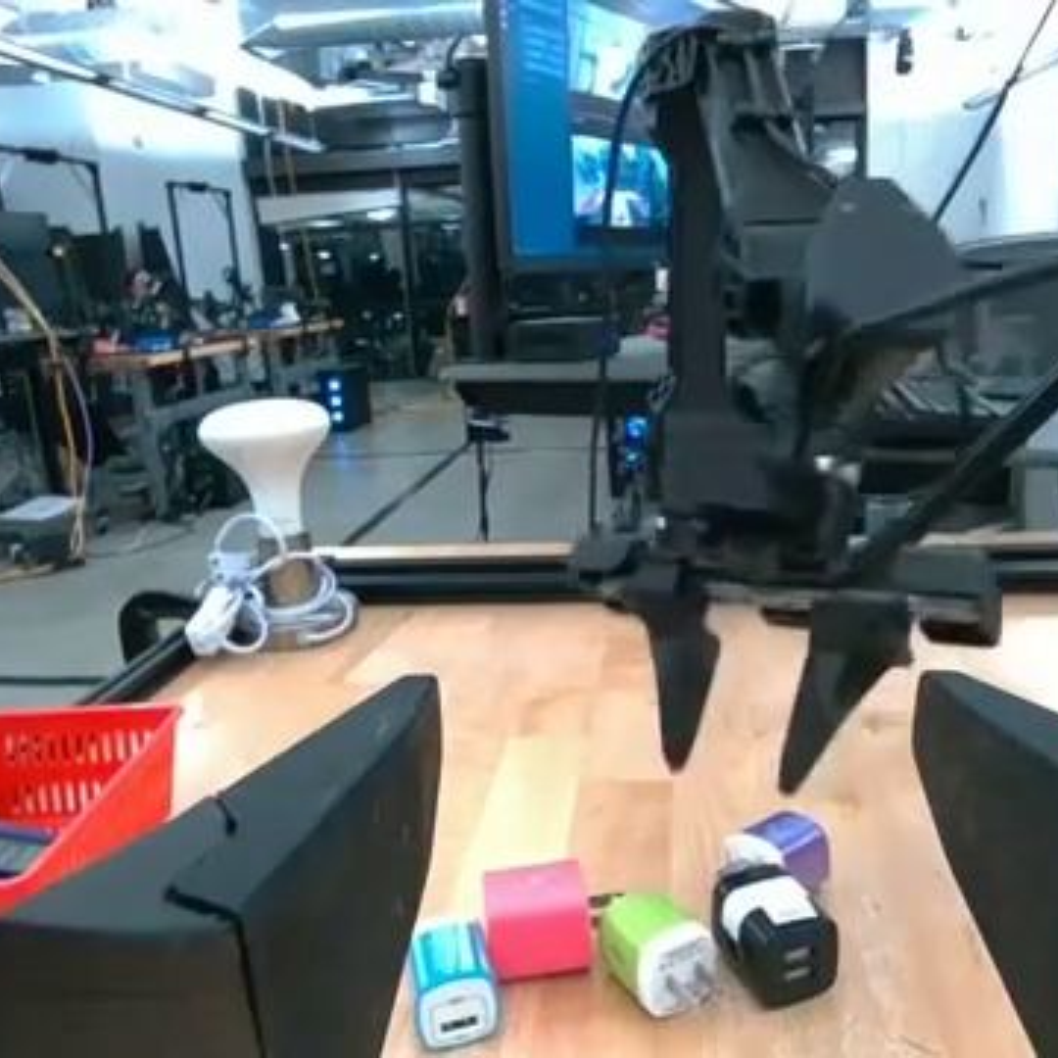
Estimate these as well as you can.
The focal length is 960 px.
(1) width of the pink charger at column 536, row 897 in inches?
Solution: 1.5
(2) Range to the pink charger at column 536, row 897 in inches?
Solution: 14.5
